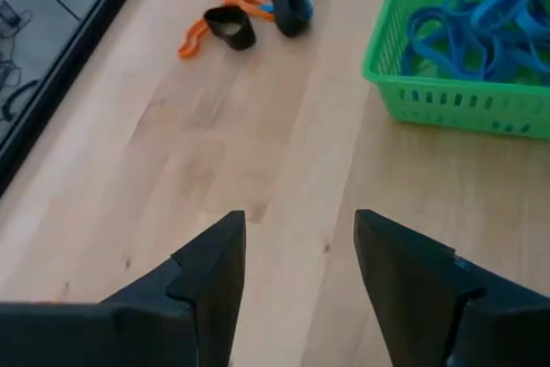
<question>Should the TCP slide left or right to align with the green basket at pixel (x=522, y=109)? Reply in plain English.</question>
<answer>The side of the gripper that the green basket at pixel (x=522, y=109) is on is the right.</answer>
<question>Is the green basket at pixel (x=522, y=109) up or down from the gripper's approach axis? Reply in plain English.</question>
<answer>In the tool frame, the vertical direction toward the green basket at pixel (x=522, y=109) is up.</answer>
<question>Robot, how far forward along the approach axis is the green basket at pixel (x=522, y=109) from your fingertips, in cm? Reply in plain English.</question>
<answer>The approach-axis offset between the TCP and the green basket at pixel (x=522, y=109) is 7.7 cm.</answer>
